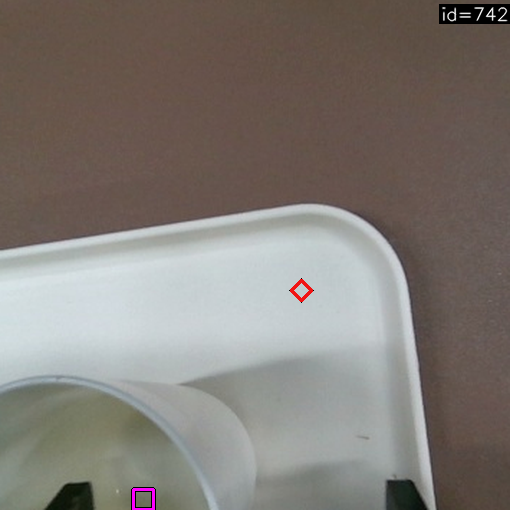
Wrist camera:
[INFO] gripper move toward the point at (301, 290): 0.8 inches right, 2.2 inches up, 1.5 inches forward
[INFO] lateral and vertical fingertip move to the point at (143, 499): 1.4 inches left, 0.7 inches down
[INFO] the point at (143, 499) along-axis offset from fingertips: 1.4 inches
